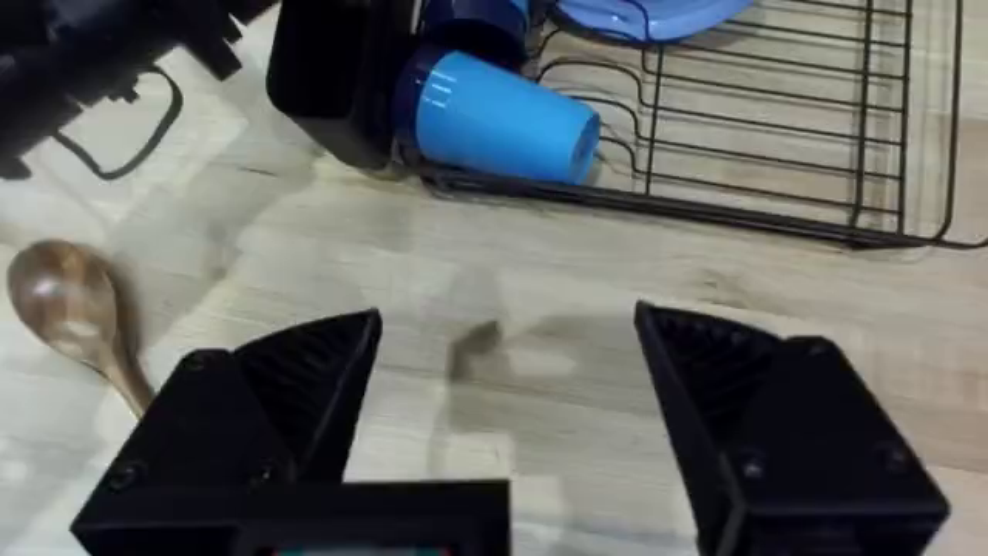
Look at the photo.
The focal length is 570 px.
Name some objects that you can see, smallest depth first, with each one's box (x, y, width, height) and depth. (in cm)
blue cup: [392, 46, 209, 138]; 35.1 cm
wooden spoon: [8, 241, 145, 176]; 42.4 cm
black wire dish rack: [401, 0, 587, 249]; 45.2 cm

